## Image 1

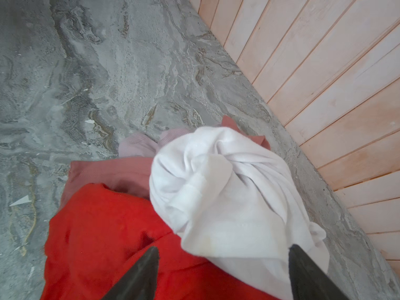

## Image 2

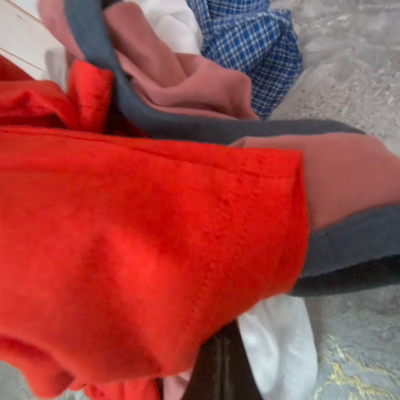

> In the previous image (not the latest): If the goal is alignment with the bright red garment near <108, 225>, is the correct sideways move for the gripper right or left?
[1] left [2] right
1
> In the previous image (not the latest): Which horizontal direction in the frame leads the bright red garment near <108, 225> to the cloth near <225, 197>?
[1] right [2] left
1
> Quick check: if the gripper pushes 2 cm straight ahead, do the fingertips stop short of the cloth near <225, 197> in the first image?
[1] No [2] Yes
2
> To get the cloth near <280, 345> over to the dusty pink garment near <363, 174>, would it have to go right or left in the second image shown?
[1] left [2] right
2
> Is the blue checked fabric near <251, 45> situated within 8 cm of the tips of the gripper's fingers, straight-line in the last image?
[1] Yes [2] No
2
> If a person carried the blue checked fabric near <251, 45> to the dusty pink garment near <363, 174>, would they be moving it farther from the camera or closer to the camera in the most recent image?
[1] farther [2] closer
2
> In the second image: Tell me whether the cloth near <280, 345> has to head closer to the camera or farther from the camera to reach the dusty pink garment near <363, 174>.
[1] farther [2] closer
2
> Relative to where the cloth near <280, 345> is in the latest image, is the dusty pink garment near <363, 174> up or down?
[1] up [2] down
1
